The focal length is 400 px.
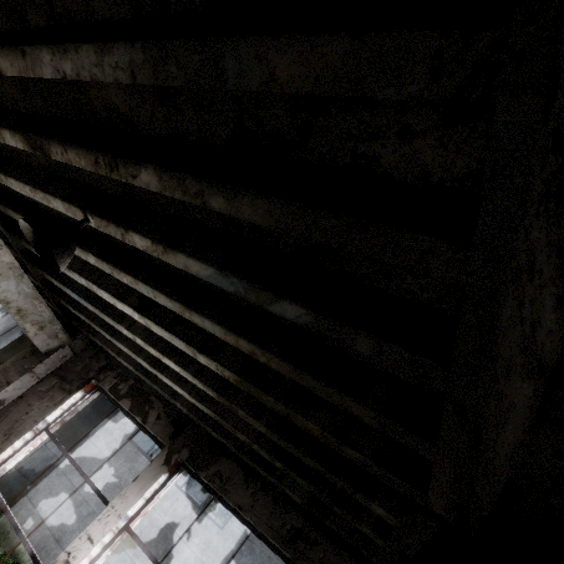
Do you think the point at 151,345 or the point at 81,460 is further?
the point at 81,460

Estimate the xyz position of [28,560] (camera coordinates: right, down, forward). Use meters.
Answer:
(-8.45, 9.21, 13.52)

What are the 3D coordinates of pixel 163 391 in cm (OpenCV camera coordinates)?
(-142, 129, 478)

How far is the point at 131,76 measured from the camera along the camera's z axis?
157 centimetres

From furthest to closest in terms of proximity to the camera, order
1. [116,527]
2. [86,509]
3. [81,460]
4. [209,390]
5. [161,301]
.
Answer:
[81,460] → [86,509] → [116,527] → [209,390] → [161,301]

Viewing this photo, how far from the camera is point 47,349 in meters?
5.98

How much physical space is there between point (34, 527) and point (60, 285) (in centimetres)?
1391

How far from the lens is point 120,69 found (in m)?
1.59

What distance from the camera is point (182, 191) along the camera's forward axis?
1.84m

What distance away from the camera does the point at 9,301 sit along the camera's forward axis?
210 inches

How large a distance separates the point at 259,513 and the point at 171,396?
5.19 feet

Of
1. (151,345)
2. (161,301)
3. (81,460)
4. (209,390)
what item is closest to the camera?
(161,301)

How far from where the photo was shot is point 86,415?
1935 cm

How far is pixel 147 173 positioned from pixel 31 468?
21.1 meters

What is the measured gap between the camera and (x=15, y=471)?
57.2ft

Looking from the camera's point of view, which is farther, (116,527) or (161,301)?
(116,527)

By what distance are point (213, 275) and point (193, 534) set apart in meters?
14.2

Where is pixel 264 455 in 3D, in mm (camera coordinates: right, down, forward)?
(-163, 1517, 3567)

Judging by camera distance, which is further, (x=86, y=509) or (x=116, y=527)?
(x=86, y=509)

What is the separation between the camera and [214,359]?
9.75ft

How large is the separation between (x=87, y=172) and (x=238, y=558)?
534 inches

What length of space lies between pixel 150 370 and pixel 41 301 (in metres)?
2.18

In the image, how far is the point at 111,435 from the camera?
54.6ft
